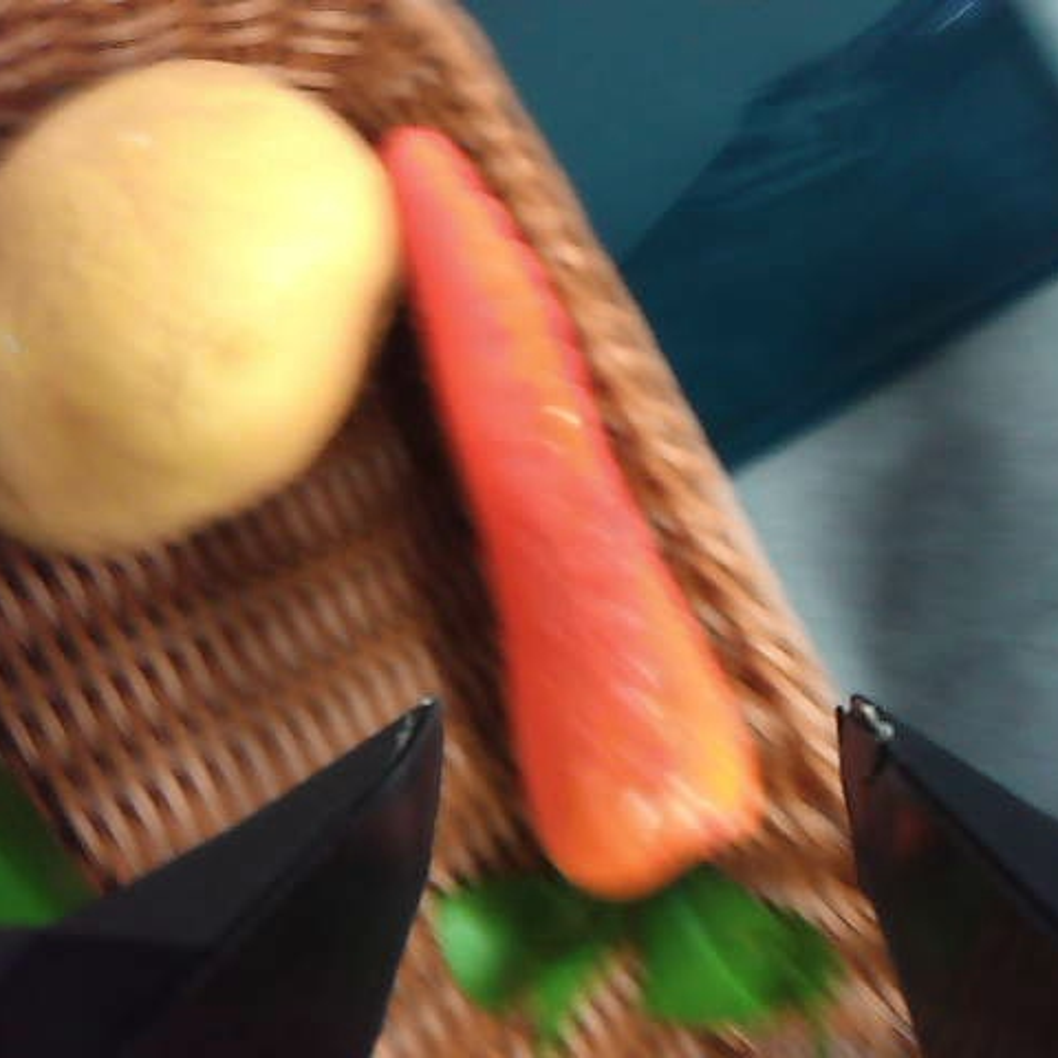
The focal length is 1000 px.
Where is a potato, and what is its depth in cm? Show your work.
Position in the image: (155, 300)
Edges: (61, 552), (257, 68)
Size in pixels = sqrt((257 - 61)^2 + (552 - 68)^2) = 522 px
True size ≈ 9.2 cm
Distance = focal length * true size / size in pixels = 1000 * 9.2 / 522 = 17.6 cm
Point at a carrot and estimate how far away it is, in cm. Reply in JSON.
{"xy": [576, 598], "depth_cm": 18.4}
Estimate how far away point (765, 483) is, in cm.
27.5
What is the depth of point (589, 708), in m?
0.18
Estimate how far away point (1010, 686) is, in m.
0.29
